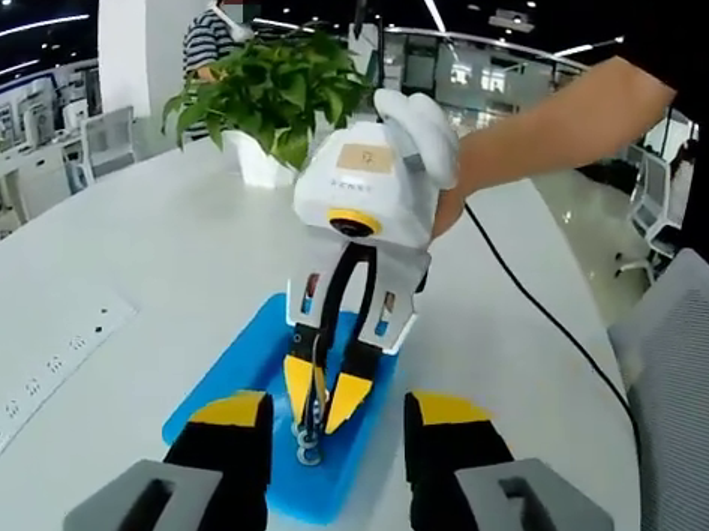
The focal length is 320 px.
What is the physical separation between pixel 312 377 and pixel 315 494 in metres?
0.09

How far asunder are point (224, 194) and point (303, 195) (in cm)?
52.6

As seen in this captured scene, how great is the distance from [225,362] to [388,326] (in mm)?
126

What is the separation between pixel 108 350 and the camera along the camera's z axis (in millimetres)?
254

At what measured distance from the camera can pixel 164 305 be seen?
32.3 centimetres

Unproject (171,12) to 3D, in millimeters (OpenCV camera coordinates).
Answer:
(-1708, -2403, 1895)

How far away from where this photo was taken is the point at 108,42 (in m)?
1.88

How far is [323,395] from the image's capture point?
0.633 feet

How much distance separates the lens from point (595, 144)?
19.1cm

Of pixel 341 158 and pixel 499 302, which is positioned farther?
pixel 499 302

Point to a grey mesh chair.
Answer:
(706,399)

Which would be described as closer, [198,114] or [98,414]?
[98,414]

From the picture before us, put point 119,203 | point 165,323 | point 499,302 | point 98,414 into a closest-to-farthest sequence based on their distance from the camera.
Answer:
1. point 98,414
2. point 165,323
3. point 499,302
4. point 119,203

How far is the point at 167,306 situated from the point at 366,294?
0.857 feet

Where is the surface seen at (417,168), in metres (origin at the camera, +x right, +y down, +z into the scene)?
(0.031, -0.047, 0.148)

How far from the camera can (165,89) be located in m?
2.26

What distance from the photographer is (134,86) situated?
2.11 meters

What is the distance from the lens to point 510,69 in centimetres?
442.0
